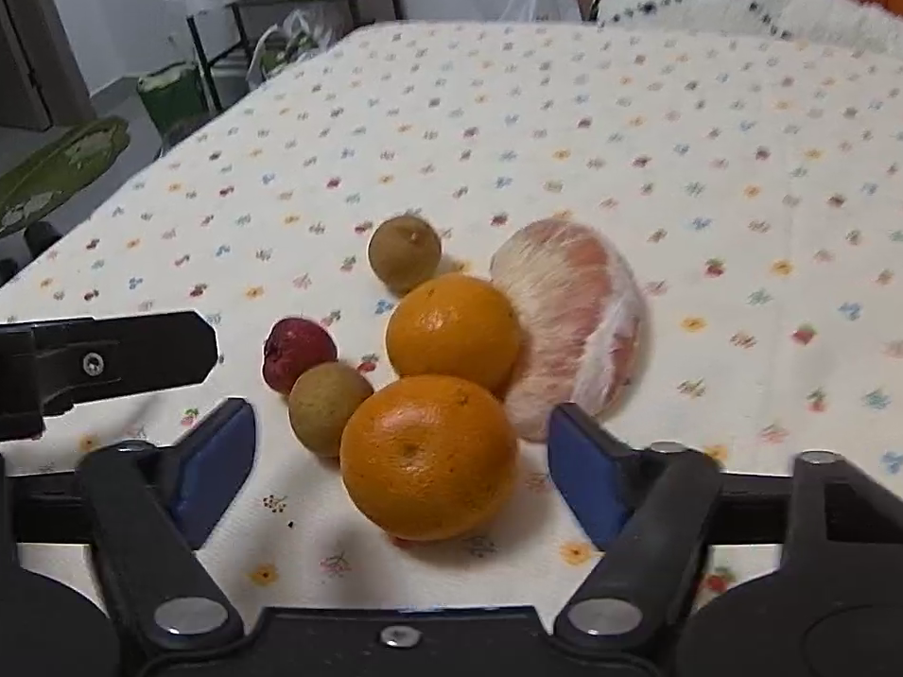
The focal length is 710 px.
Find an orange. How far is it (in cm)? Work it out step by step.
Location: (428, 449)
Opposite edges: (339, 458), (515, 458)
Apparent size = 515 - 339 = 176 px
True size ≈ 4.2 cm
Depth = focal length * true size / apparent size = 710 * 4.2 / 176 = 16.9 cm
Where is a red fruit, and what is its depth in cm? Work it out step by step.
Location: (297, 343)
Opposite edges: (263, 372), (323, 328)
Apparent size = sqrt((323 - 263)^2 + (372 - 328)^2) = 74 px
True size ≈ 2.4 cm
Depth = focal length * true size / apparent size = 710 * 2.4 / 74 = 23.0 cm
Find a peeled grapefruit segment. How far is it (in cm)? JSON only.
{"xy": [570, 287], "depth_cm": 21.3}
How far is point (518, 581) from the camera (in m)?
0.157
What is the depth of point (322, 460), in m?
0.201
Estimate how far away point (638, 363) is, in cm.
20.6
